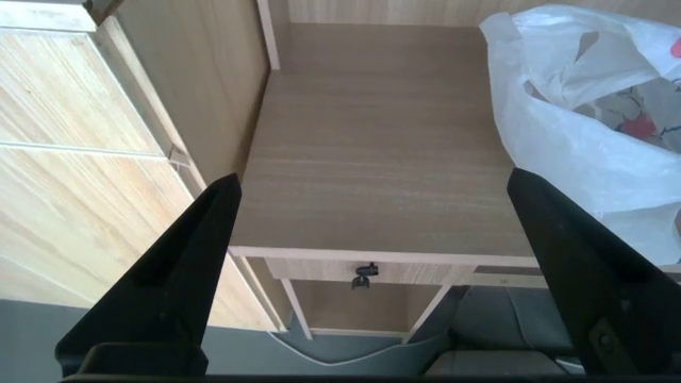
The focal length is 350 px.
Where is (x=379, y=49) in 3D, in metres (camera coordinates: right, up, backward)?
(0.069, 0.269, -0.623)

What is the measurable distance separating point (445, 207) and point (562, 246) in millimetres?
353

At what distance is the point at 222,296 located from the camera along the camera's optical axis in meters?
0.73

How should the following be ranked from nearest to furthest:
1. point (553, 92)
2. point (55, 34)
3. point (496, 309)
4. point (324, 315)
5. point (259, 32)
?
1. point (55, 34)
2. point (553, 92)
3. point (259, 32)
4. point (324, 315)
5. point (496, 309)

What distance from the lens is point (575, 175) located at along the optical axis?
32.2 centimetres

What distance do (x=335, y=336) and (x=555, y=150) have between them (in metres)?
0.85

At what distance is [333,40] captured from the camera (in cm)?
63.5

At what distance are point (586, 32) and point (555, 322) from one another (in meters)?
0.90

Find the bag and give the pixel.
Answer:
(596, 117)

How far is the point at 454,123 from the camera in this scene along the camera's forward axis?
1.724ft

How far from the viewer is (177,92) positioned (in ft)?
1.09

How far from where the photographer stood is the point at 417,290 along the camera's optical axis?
818 millimetres

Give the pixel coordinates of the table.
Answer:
(371, 160)

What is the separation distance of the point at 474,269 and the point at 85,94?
1.567ft

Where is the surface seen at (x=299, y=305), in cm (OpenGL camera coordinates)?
(-8.6, -22.0, -73.6)

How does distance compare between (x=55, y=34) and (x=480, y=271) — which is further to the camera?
(x=480, y=271)

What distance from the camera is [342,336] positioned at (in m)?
1.02

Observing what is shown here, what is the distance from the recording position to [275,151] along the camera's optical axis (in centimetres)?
49.2

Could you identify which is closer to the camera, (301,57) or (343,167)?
(343,167)
